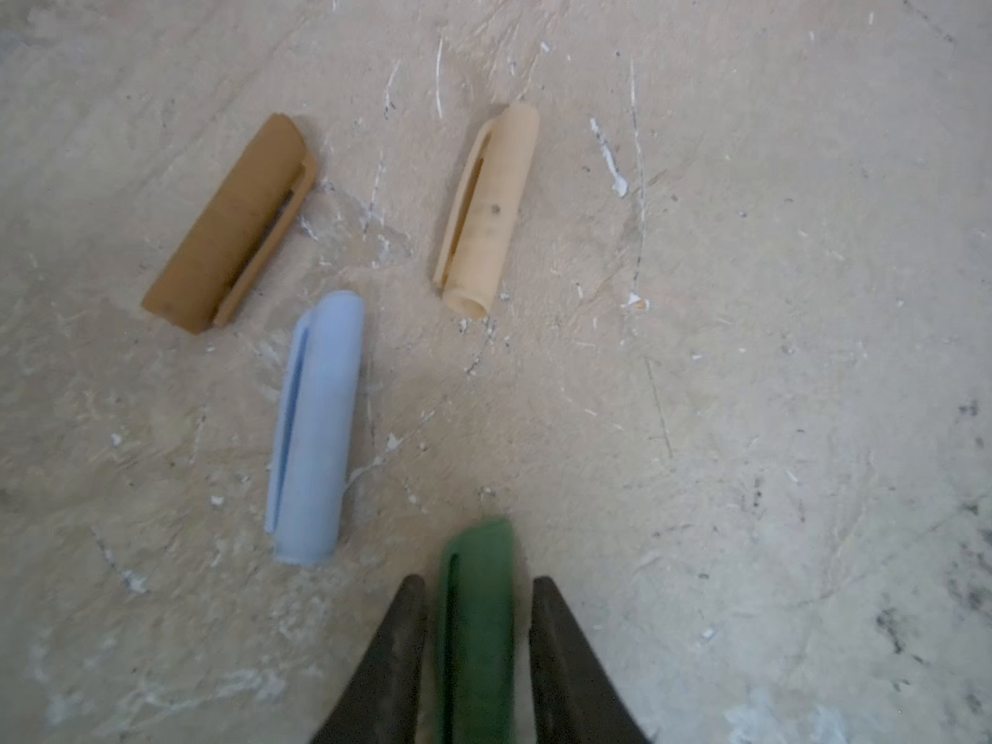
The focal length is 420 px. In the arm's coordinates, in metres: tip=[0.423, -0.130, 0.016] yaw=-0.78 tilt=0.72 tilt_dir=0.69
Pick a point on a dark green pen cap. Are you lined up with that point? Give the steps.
Dark green pen cap: at (479, 552)
Where the gripper would land if it went straight down: (475, 609)
Offset right in the picture ≈ 0.001 m
Offset up in the picture ≈ 0.012 m
Picture right, in the arm's axes = (cos(yaw), sin(yaw)) = (cos(-0.78), sin(-0.78)) = (0.711, -0.703)
Picture up, in the arm's axes = (-sin(yaw), cos(yaw)) = (0.703, 0.711)
Move = offset right · picture right + offset up · picture up = 0.001 · (0.711, -0.703) + 0.012 · (0.703, 0.711) = (0.009, 0.008) m
New position = tip + move = (0.423, -0.130) + (0.009, 0.008) = (0.432, -0.122) m
Distance to move = √(0.009² + 0.008²) = 0.012 m
Lined up (within 0.02 m)? 0.012 < 0.02, so yes
